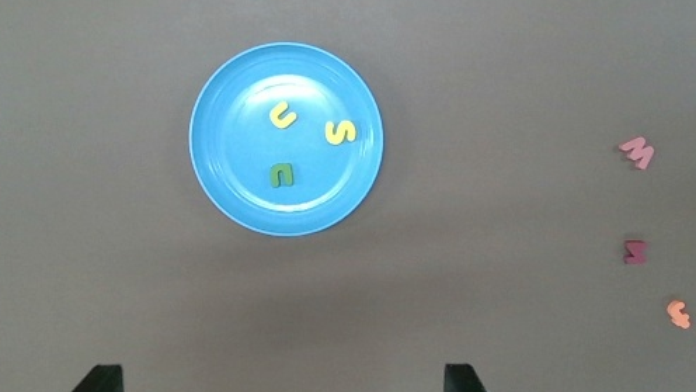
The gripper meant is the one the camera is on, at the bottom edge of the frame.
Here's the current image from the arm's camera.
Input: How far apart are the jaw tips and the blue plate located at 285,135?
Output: 0.417m
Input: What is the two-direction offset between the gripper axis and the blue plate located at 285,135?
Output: 0.027m to the left, then 0.063m up
